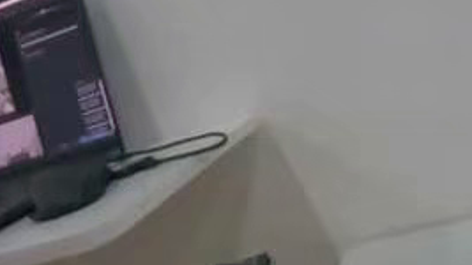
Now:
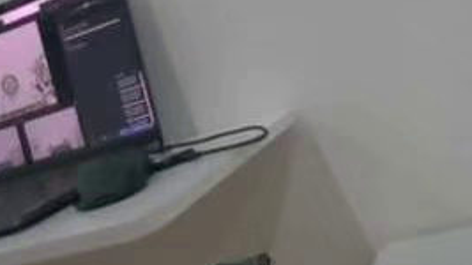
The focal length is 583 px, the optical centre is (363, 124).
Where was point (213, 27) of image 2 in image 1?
[173, 33]
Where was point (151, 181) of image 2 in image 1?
[108, 189]
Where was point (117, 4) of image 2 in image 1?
[75, 10]
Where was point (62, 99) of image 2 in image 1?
[20, 107]
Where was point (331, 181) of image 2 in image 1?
[295, 185]
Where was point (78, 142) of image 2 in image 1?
[37, 150]
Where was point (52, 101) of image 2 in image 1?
[9, 109]
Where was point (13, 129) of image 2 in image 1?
out of view
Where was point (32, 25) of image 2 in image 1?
out of view
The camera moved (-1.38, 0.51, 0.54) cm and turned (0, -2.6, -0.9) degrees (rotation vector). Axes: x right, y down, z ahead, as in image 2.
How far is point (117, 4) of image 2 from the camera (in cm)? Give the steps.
Same point in image 1: (75, 10)
Lens distortion: small
With the camera's turn undone = (75, 10) rotated by (0, 2.6, 0.9) degrees = (109, 8)
Parallax in x = 109 - 117 = -8 px, too small to triangulate
Depth ~ 77.2 cm
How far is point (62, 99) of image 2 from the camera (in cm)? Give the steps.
Same point in image 1: (20, 107)
Lens distortion: small
With the camera's turn undone = (20, 107) rotated by (0, 2.6, 0.9) degrees = (55, 102)
Parallax in x = 55 - 62 = -7 px, too small to triangulate
Depth ~ 81.1 cm
